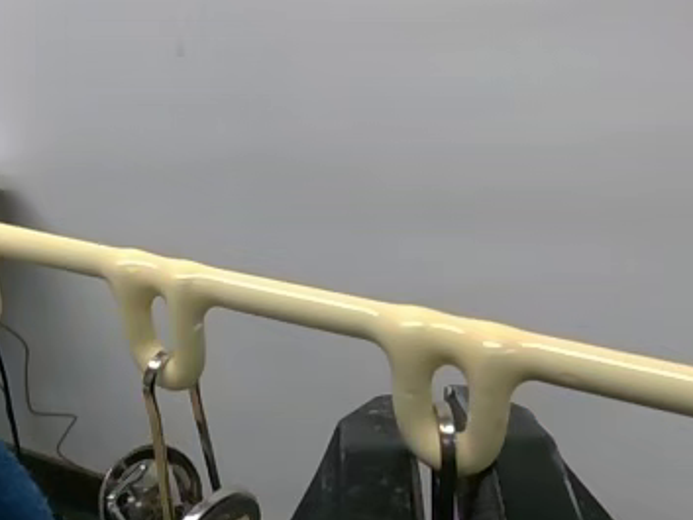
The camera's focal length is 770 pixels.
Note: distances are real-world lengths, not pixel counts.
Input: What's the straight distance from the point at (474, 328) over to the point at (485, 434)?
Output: 1.1 centimeters
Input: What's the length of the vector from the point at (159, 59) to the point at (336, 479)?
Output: 82.8 centimeters
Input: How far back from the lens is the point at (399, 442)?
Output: 8.1 centimeters
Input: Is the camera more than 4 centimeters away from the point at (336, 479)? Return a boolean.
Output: True
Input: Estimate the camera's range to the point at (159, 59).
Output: 84.4 centimeters
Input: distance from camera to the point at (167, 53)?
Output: 83.8 centimeters
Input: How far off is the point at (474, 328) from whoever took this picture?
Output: 7.8 centimeters
